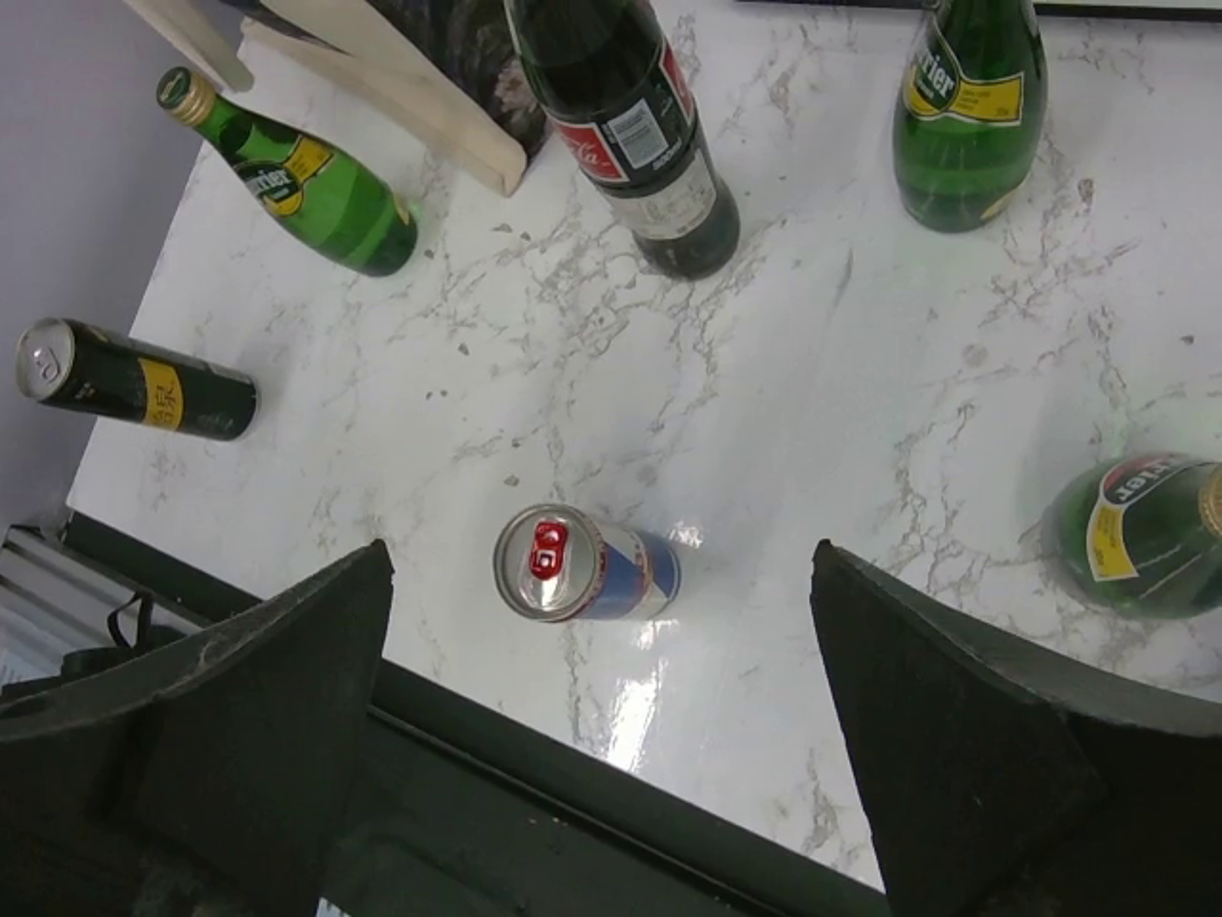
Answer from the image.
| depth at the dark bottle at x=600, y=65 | 29.6 cm |
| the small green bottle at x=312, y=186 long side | 18.5 cm |
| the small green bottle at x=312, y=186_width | 5.1 cm |
